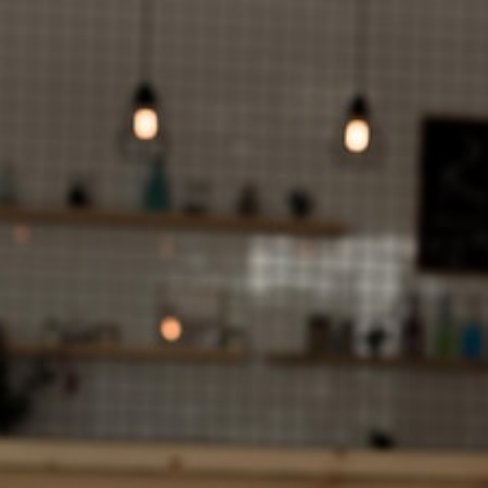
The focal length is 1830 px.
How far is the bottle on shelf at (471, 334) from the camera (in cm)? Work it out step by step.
Edge pixels: (472, 315), (472, 360)
Actual size ≈ 19.1 cm
Size in the image = 360 − 315 = 45 px
Depth = focal length × actual size / size in the image = 1830 × 19.1 / 45 = 776.7 cm
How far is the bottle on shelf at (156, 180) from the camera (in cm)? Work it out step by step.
Edge pixels: (157, 155), (160, 212)
Actual size ≈ 23.1 cm
Size in the image = √((160 − 157)² + (212 − 155)²) = 57 px
Depth = focal length × actual size / size in the image = 1830 × 23.1 / 57 = 741.6 cm
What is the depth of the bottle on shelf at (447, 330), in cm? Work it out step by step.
Edge pixels: (446, 294), (445, 359)
Actual size ≈ 27.3 cm
Size in the image = √((446 − 445)² + (359 − 294)²) = 65 px
Depth = focal length × actual size / size in the image = 1830 × 27.3 / 65 = 768.6 cm
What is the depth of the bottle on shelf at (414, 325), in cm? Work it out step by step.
Edge pixels: (413, 291), (412, 359)
Actual size ≈ 28.5 cm
Size in the image = √((413 − 412)² + (359 − 291)²) = 68 px
Depth = focal length × actual size / size in the image = 1830 × 28.5 / 68 = 767.0 cm
